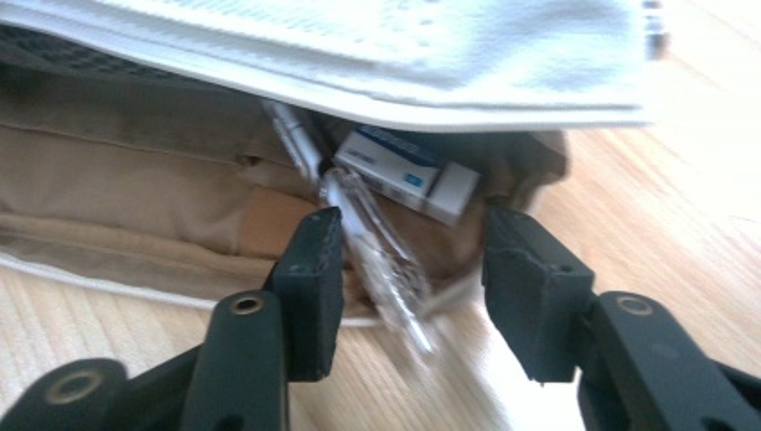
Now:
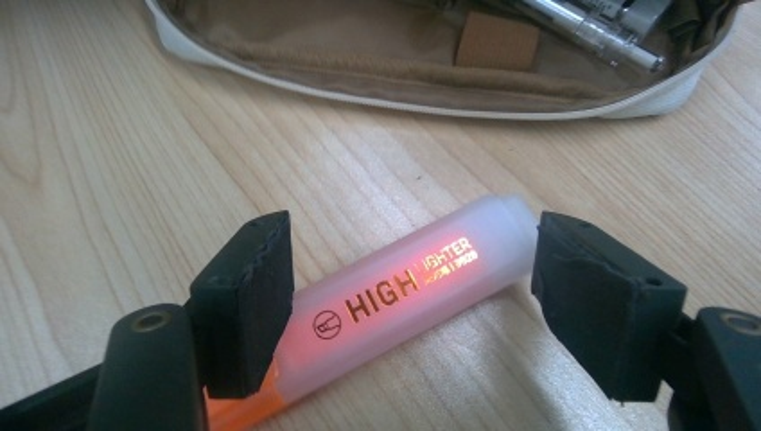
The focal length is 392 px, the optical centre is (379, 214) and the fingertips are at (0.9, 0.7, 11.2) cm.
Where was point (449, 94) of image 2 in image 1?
[227, 283]
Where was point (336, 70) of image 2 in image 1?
[109, 249]
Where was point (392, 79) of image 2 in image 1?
[169, 262]
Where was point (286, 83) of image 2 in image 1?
[45, 269]
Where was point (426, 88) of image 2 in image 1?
[203, 275]
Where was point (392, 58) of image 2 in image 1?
[170, 239]
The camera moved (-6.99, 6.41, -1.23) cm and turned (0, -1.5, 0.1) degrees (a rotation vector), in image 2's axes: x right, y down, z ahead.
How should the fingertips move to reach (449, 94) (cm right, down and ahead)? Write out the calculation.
In image 1: (227, 283)
Lens distortion: small
With the camera's turn undone = (227, 283) rotated by (0, 1.5, -0.1) degrees = (239, 283)
Parallax in x = 239 - 449 = -210 px
Pixels from centre = 239 - 379 = -140 px
Depth = (focal length * move right - pixels from centre * move ahead) / parallax = (392 * (-6.99) - (-140) * (-1.23)) / (-210) = (-2740.08 - 172.2) / (-210) = -2912.28 / (-210) = 13.9 cm
Right of the camera = (x - centre x) * depth / focal length = (449 - 379) * 13.9 / 392 = 2.5 cm
Down from the camera = (y - centre y) * depth / focal length = (94 - 214) * 13.9 / 392 = -4.3 cm
From the fingertips = (right, down, depth) - fingertips = (2.5, -4.3, 13.9) - (0.9, 0.7, 11.2) = (1.6, -5.0, 2.7) cm
Between the fingers? no
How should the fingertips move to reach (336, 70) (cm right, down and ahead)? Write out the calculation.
In image 1: (109, 249)
Lens distortion: small
With the camera's turn undone = (109, 249) rotated by (0, 1.5, -0.1) degrees = (124, 249)
Parallax in x = 124 - 336 = -212 px
Pixels from centre = 124 - 379 = -255 px
Depth = (focal length * move right - pixels from centre * move ahead) / parallax = (392 * (-6.99) - (-255) * (-1.23)) / (-212) = (-2740.08 - 313.65) / (-212) = -3053.73 / (-212) = 14.4 cm
Right of the camera = (x - centre x) * depth / focal length = (336 - 379) * 14.4 / 392 = -1.6 cm
Down from the camera = (y - centre y) * depth / focal length = (70 - 214) * 14.4 / 392 = -5.3 cm
From the fingertips = (right, down, depth) - fingertips = (-1.6, -5.3, 14.4) - (0.9, 0.7, 11.2) = (-2.5, -6.0, 3.2) cm
Between the fingers? no
